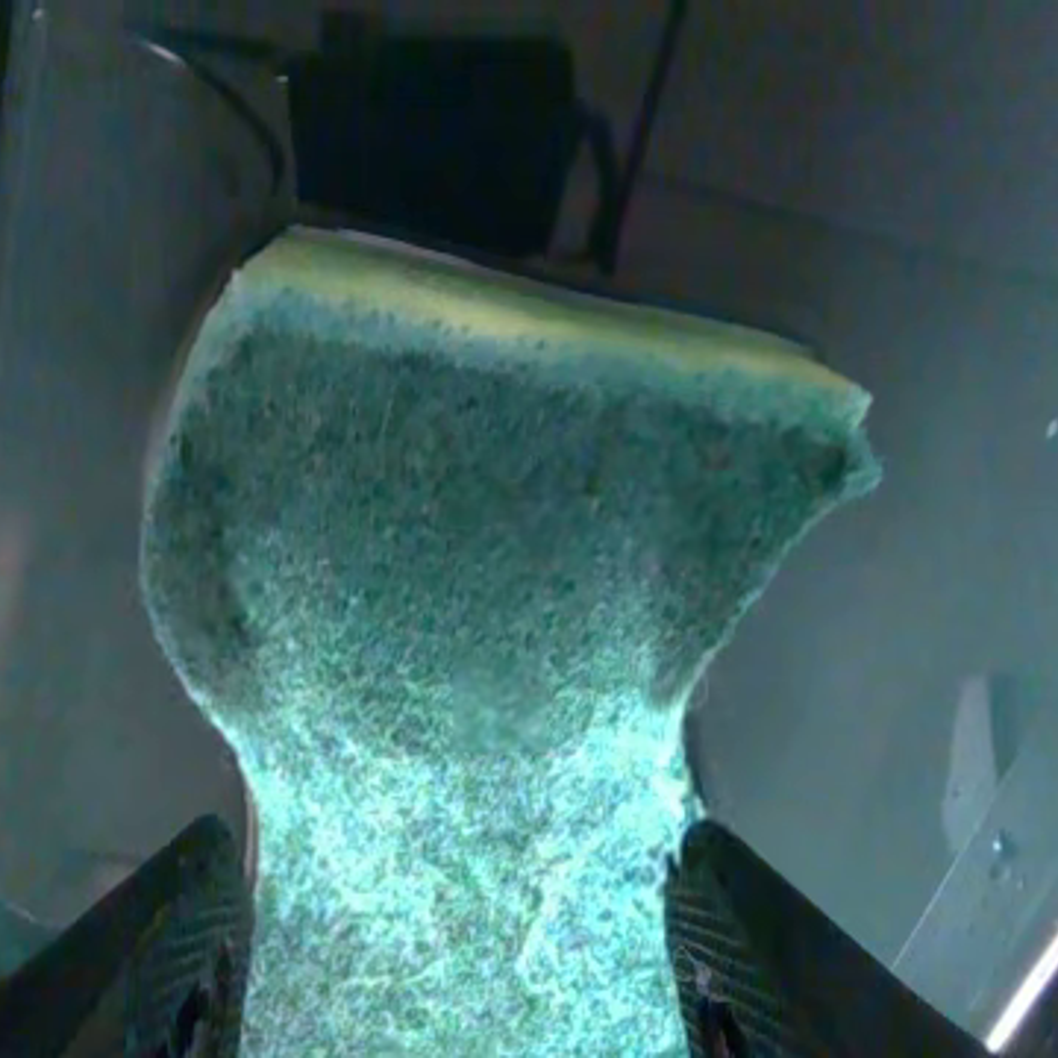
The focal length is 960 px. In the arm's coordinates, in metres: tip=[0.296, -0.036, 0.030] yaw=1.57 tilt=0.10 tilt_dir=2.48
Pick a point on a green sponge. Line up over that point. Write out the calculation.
Green sponge: pixel (489, 486)
Spot straight below the gripper: (444, 804)
Error right in the image ≈ 0.004 m
Error up in the image ≈ 0.037 m
Image right, in the arm's axes = (cos(yaw), sin(yaw)) = (cos(1.57), sin(1.57)) = (0.001, 1.000)
Image up, in the arm's axes = (-sin(yaw), cos(yaw)) = (-1.000, 0.001)
Move = error right * image right + error up * image up = 0.004 * (0.001, 1.000) + 0.037 * (-1.000, 0.001) = (-0.037, 0.004) m
Target = tip + move = (0.296, -0.036) + (-0.037, 0.004) = (0.259, -0.032) m
Length of the move = sqrt((-0.037)^2 + 0.004^2) = 0.037 m
Lined up before moving (within 0.02 m)? 0.037 >= 0.02, so no
